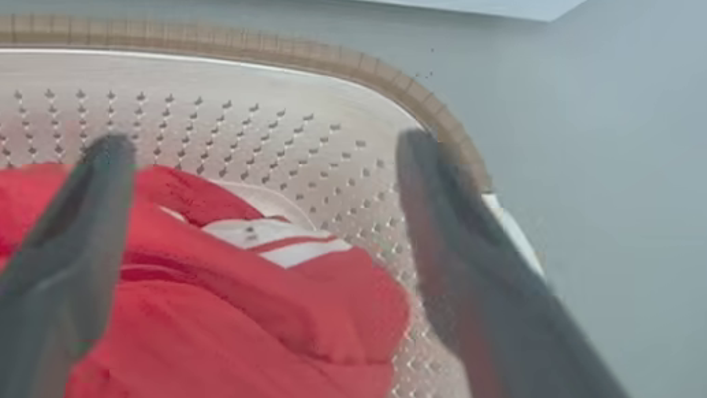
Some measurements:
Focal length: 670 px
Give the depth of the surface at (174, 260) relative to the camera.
Roughly 26 cm.
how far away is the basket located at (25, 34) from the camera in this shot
Maybe 23 cm.
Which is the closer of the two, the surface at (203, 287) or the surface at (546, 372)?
I'd say the surface at (546, 372).
